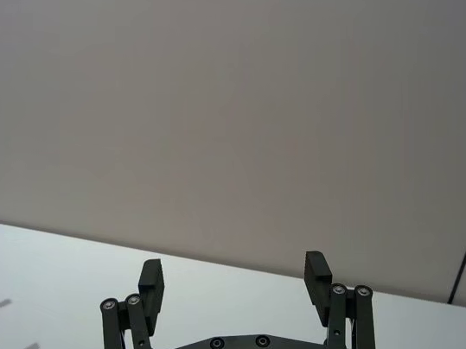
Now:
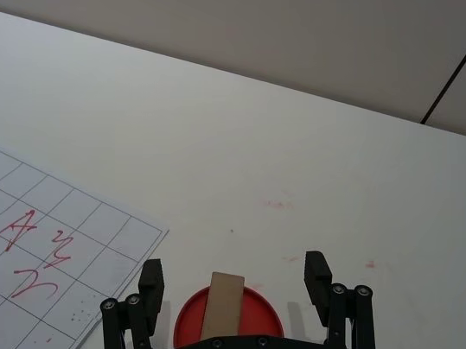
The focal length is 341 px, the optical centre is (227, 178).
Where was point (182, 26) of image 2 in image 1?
[212, 235]
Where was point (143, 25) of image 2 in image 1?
[178, 236]
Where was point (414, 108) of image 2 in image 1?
[434, 288]
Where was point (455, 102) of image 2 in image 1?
out of view
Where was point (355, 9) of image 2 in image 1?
[361, 215]
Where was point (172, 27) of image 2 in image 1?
[203, 237]
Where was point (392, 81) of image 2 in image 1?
[409, 268]
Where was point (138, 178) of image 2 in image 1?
out of view
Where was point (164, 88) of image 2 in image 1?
[201, 299]
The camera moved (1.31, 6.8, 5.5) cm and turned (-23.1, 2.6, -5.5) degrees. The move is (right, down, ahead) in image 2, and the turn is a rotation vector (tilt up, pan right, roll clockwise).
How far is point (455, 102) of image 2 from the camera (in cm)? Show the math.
In image 1: out of view, so can't triangulate
Depth by eye ≈ 38.7 cm
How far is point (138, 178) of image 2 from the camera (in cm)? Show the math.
In image 1: out of view, so can't triangulate
Depth by eye ≈ 28.0 cm
